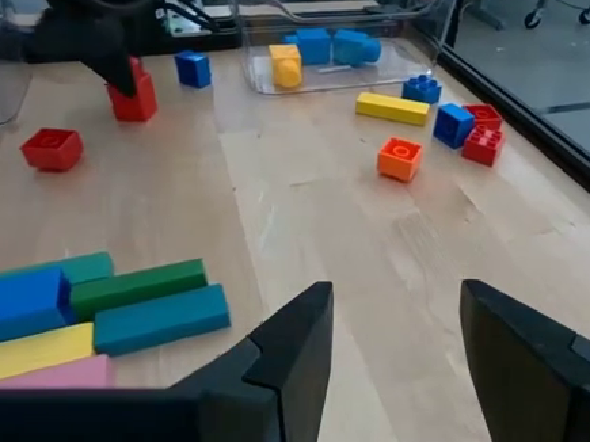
<question>From where this photo was taken, how far away is the surface at column 118, row 168?</question>
<answer>It's about 397 millimetres away.</answer>
<question>From the camera's point of view, which is nearer: the surface at column 37, row 178 or the surface at column 186, row 332?</question>
<answer>That would be the surface at column 186, row 332.</answer>
<question>distance camera the surface at column 471, row 202</question>
<answer>I'd say 354 millimetres.</answer>
<question>What's the straight distance from the surface at column 524, row 22 over to the surface at column 118, row 168?</question>
<answer>approx 3773 millimetres</answer>
<question>What depth would a depth sensor at the camera report for the surface at column 548, row 87?</question>
<answer>Roughly 2460 millimetres from the viewpoint.</answer>
<question>At what distance from the camera does the surface at column 453, row 110 appear?</question>
<answer>Its depth is about 411 millimetres.</answer>
